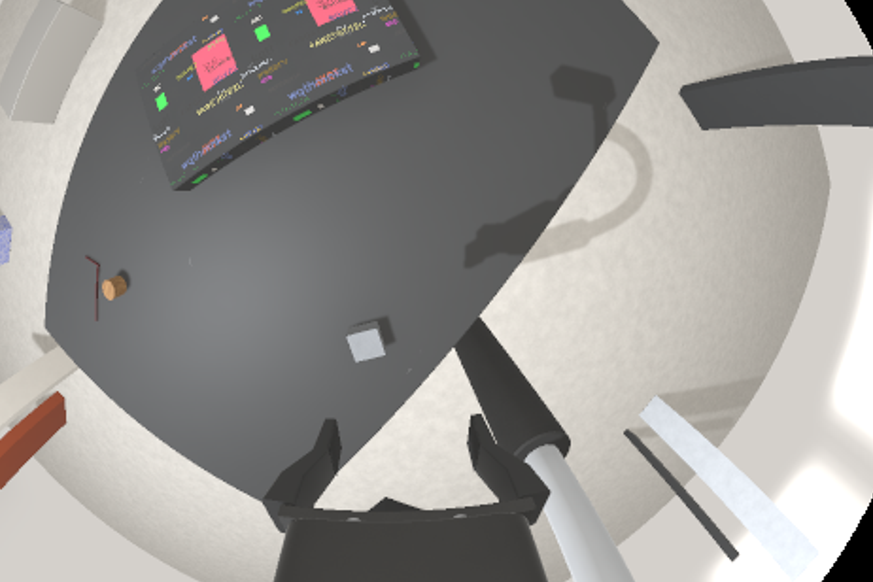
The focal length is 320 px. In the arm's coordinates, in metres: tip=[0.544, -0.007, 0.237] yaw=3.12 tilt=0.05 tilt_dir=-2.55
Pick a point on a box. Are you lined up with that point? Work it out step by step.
Box: pixel (271, 63)
Where the gripper would land: (392, 311)
Gap right in the picture ≈ -0.095 m
Gap up in the picture ≈ 0.226 m
Picture right, in the arm's axes = (cos(yaw), sin(yaw)) = (cos(3.12), sin(3.12)) = (-1.000, 0.022)
Picture up, in the arm's axes = (-sin(yaw), cos(yaw)) = (-0.022, -1.000)
Move = gap right · picture right + gap up · picture up = -0.095 · (-1.000, 0.022) + 0.226 · (-0.022, -1.000) = (0.090, -0.228) m
Goal = tip + move = (0.544, -0.007) + (0.090, -0.228) = (0.634, -0.235) m
Distance to move = √(0.090² + (-0.228)²) = 0.245 m
Lined up (within 0.02 m)? 0.245 ≥ 0.02, so no
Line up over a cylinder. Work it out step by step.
Cylinder: pixel (114, 288)
Where the gripper would land: (392, 311)
Gap right in the picture ≈ -0.309 m
Gap up in the picture ≈ 0.038 m
Picture right, in the arm's axes = (cos(yaw), sin(yaw)) = (cos(3.12), sin(3.12)) = (-1.000, 0.022)
Picture up, in the arm's axes = (-sin(yaw), cos(yaw)) = (-0.022, -1.000)
Move = gap right · picture right + gap up · picture up = -0.309 · (-1.000, 0.022) + 0.038 · (-0.022, -1.000) = (0.308, -0.045) m
Goal = tip + move = (0.544, -0.007) + (0.308, -0.045) = (0.852, -0.052) m
Distance to move = √(0.308² + (-0.045)²) = 0.311 m
Lined up to begin with (within 0.02 m)? 0.311 ≥ 0.02, so no
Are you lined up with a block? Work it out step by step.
Block: pixel (365, 341)
Where the gripper would land: (392, 311)
Gap right in the picture ≈ -0.026 m
Gap up in the picture ≈ -0.021 m
Picture right, in the arm's axes = (cos(yaw), sin(yaw)) = (cos(3.12), sin(3.12)) = (-1.000, 0.022)
Picture up, in the arm's axes = (-sin(yaw), cos(yaw)) = (-0.022, -1.000)
Move = gap right · picture right + gap up · picture up = -0.026 · (-1.000, 0.022) + (-0.021) · (-0.022, -1.000) = (0.026, 0.020) m
Goal = tip + move = (0.544, -0.007) + (0.026, 0.020) = (0.570, 0.013) m
Distance to move = √(0.026² + 0.020²) = 0.033 m
Lined up (within 0.02 m)? 0.033 ≥ 0.02, so no
